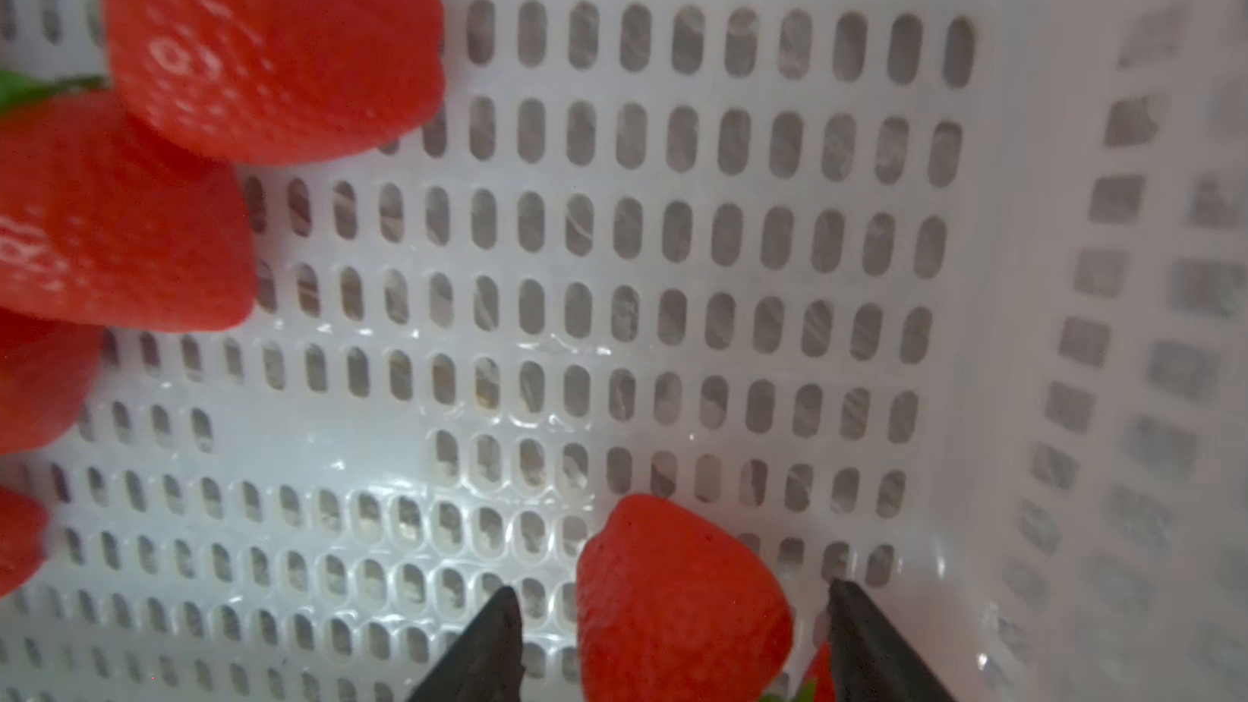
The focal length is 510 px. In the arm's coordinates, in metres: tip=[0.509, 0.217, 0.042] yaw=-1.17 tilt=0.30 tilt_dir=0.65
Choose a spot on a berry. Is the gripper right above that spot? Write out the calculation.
Berry: at (680, 631)
Where the gripper would land: (684, 615)
Error right in the picture ≈ 0.002 m
Error up in the picture ≈ 0.011 m (measured parallel to the ground, though from here the point appears below the landing spot)
Picture right, in the arm's axes = (cos(yaw), sin(yaw)) = (cos(-1.17), sin(-1.17)) = (0.390, -0.921)
Picture up, in the arm's axes = (-sin(yaw), cos(yaw)) = (0.921, 0.390)
Move = error right × picture right + error up × picture up = 0.002 × (0.390, -0.921) + 0.011 × (0.921, 0.390) = (0.011, 0.002) m
Goal = tip + move = (0.509, 0.217) + (0.011, 0.002) = (0.520, 0.219) m
Length of the move = √(0.011² + 0.002²) = 0.011 m
Lined up (within 0.02 m)? 0.011 < 0.02, so yes
